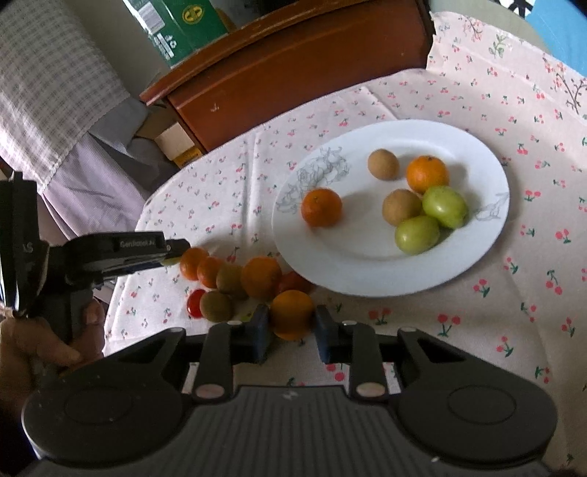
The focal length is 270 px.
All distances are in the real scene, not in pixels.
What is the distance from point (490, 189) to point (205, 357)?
205 millimetres

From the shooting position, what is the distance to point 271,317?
13.9 cm

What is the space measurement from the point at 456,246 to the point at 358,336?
0.350ft

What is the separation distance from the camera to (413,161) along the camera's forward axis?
0.607 feet

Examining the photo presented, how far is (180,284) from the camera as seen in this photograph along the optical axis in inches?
10.52

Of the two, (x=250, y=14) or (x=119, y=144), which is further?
(x=119, y=144)

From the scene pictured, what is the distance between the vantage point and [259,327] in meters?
0.104

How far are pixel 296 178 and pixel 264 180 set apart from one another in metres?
0.060

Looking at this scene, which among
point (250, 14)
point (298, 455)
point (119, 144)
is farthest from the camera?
point (119, 144)

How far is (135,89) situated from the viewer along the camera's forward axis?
640 millimetres

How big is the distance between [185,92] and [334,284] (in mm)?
381

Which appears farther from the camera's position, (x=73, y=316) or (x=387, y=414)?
(x=73, y=316)

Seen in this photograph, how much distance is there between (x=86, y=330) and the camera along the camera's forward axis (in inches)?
6.07

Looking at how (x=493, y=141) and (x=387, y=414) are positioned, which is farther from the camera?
(x=493, y=141)

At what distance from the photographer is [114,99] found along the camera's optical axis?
0.495m

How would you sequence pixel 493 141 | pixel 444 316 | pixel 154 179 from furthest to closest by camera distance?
pixel 154 179 → pixel 493 141 → pixel 444 316

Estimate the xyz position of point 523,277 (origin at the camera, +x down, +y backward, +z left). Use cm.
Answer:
(1.9, -12.2, -14.5)

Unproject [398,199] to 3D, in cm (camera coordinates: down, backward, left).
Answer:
(-3.2, -17.3, -7.3)

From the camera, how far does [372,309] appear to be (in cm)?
16.4

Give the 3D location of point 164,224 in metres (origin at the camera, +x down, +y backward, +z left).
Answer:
(-0.032, -0.369, 0.183)

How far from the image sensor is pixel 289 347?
0.173m

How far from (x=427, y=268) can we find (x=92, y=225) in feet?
2.305

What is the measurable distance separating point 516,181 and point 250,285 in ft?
0.753
